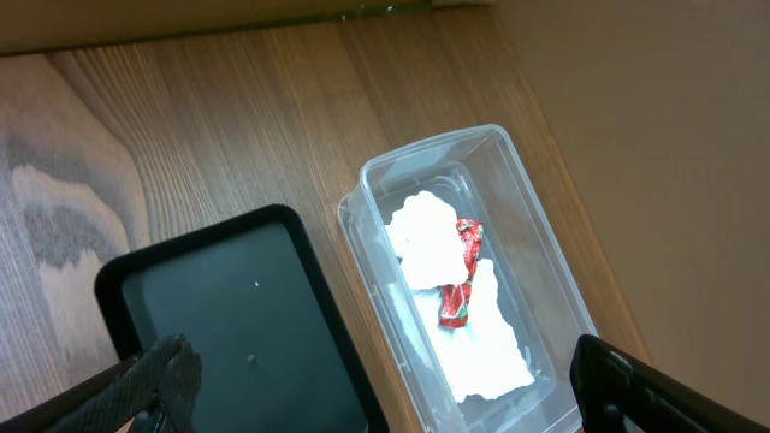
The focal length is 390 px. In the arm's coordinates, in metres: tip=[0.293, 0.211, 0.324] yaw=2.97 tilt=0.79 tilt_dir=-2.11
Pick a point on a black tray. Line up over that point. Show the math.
Black tray: pixel (223, 286)
Where the gripper would land: (274, 330)
Gap right in the image: about -0.054 m
Gap up in the image: about 0.042 m
Image right, in the arm's axes = (cos(yaw), sin(yaw)) = (cos(2.97), sin(2.97)) = (-0.985, 0.171)
Image up, in the arm's axes = (-sin(yaw), cos(yaw)) = (-0.171, -0.985)
Move = gap right * image right + gap up * image up = -0.054 * (-0.985, 0.171) + 0.042 * (-0.171, -0.985) = (0.046, -0.051) m
Goal = tip + move = (0.293, 0.211) + (0.046, -0.051) = (0.339, 0.160) m
Length of the move = sqrt(0.046^2 + (-0.051)^2) = 0.069 m
Lined up already (within 0.02 m)? 0.069 >= 0.02, so no
